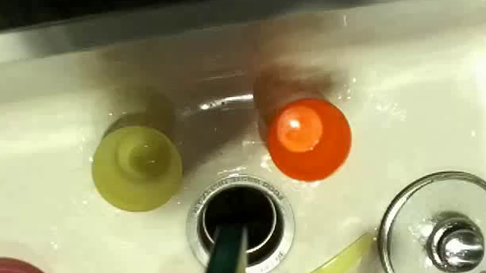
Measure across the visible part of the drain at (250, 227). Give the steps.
Real span ≈ 11.1 cm
Endpoints: (192, 208), (291, 241)
Span in the image = √((291 - 192)² + (241 - 208)²) = 104 px
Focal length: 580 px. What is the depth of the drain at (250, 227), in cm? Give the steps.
Distance from the camera = focal length · real span / span in the image = 580 · 11.1 / 104 = 61.9 cm
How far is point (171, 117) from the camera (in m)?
0.582
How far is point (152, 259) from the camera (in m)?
0.608
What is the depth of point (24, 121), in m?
0.566
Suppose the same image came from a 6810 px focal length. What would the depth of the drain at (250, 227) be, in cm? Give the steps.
Distance from the camera = focal length · real span / span in the image = 6810 · 11.1 / 104 = 726.8 cm
